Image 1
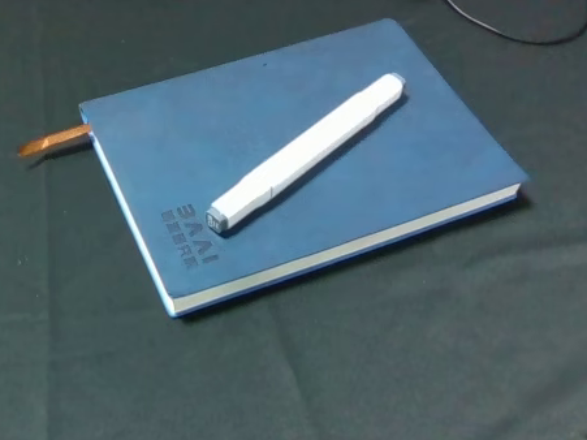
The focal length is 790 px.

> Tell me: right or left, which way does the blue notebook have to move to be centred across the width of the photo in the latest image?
right
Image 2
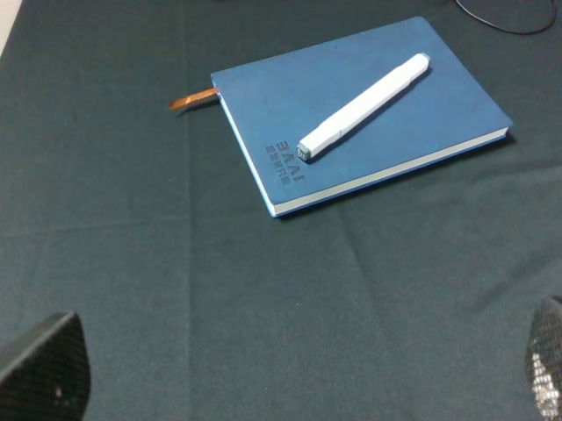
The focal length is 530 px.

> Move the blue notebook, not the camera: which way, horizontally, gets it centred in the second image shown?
left
